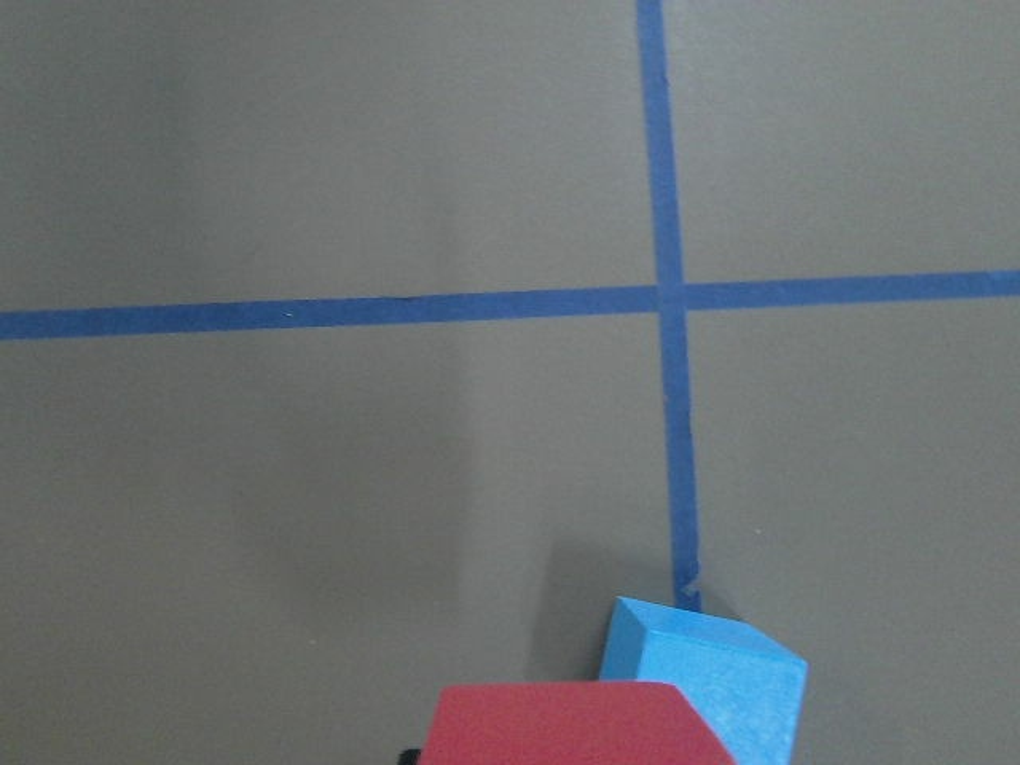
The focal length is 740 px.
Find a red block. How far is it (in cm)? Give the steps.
Position in the image: (515, 724)
Edges: (432, 723), (705, 723)
Apparent span = 705 - 432 = 273 px
Physical span ≈ 5.2 cm
Distance from the camera = focal length × physical span / apparent span = 740 × 5.2 / 273 = 14.1 cm
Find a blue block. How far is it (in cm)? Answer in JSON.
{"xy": [735, 673], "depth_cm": 21.5}
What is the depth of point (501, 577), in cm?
26.0
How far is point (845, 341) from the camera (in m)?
0.272
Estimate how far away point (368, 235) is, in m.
0.267
